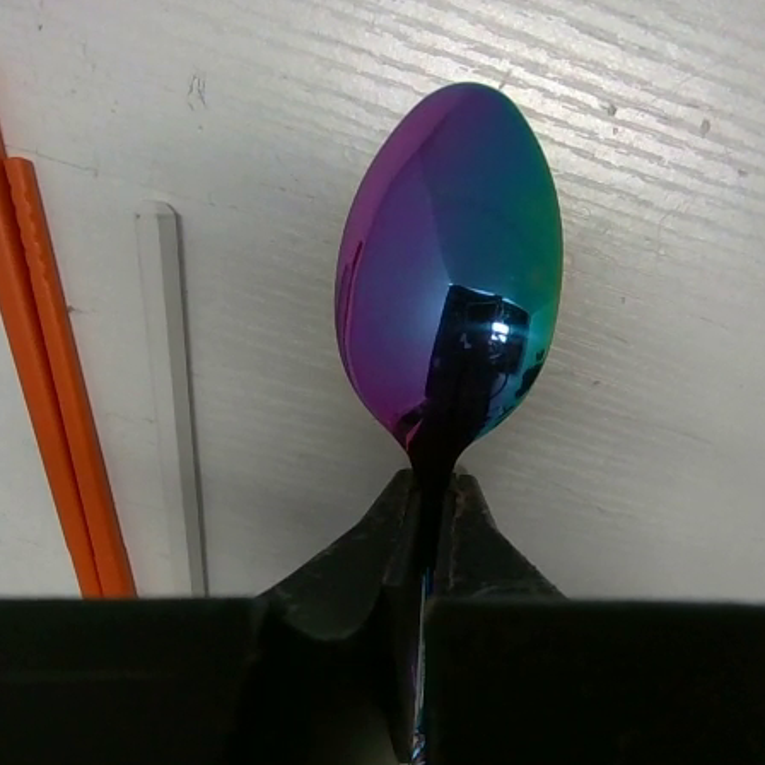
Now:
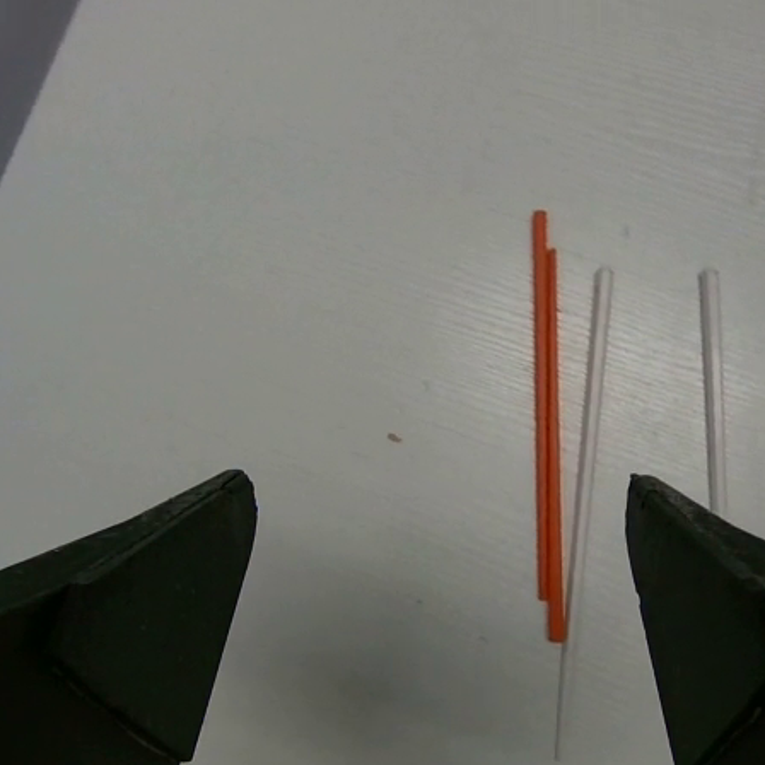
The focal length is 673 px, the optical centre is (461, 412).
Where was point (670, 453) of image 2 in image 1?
hidden
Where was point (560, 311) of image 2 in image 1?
[83, 313]
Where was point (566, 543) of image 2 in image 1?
hidden
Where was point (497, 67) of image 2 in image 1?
out of view
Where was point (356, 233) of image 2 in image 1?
out of view
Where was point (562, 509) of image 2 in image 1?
hidden
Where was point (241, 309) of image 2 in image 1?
out of view
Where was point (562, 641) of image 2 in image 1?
out of view
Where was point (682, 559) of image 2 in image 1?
on the gripper
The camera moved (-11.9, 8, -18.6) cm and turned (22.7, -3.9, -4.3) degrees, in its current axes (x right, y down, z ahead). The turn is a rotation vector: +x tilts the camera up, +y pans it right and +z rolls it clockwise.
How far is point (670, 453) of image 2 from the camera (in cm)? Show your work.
Match in image 1: hidden, so can't triangulate
Depth ≈ 31.9 cm
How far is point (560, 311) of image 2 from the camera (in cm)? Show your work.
Match in image 1: (83, 313)
Lens distortion: small
Without the rotation = (83, 313) rotated by (-22.7, 3.9, 4.3) degrees = (135, 556)
Disparity in x = 135 − 560 = -425 px
Pixels from centre = 135 − 461 = -326 px
Depth = (focal length × move right − pixels from centre × move ahead) ÷ disparity = (673 × (-11.9) − (-326) × (-18.6)) ÷ (-425) = (-8008.7 − 6063.6) ÷ (-425) = -14072.3 ÷ (-425) = 33.1 cm
